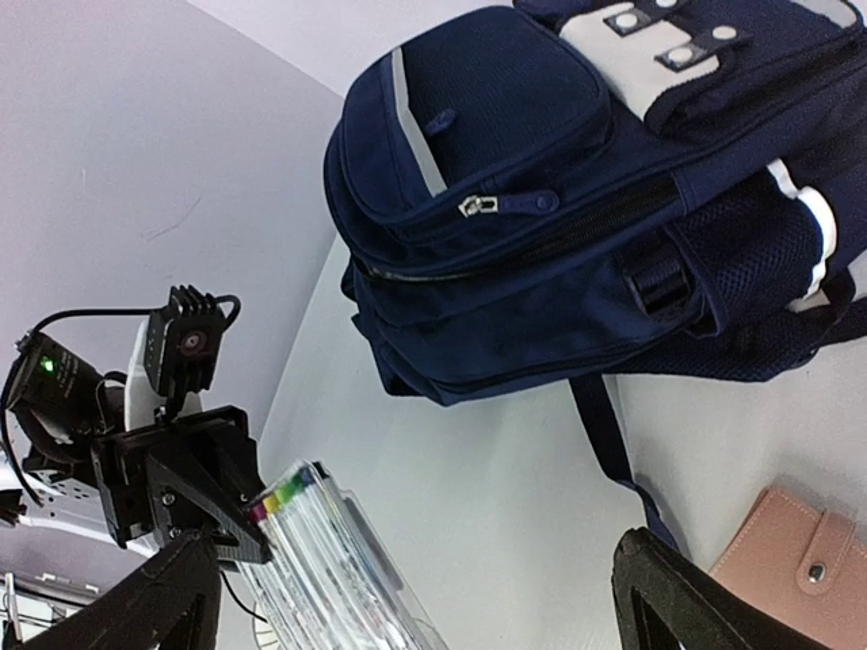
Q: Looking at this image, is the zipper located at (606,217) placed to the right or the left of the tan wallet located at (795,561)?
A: left
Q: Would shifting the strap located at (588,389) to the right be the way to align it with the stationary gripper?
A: nope
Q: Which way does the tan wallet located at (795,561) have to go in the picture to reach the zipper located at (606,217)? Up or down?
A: up
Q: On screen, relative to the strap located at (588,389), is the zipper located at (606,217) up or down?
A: up
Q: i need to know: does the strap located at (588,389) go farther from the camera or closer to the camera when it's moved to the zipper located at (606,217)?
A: closer
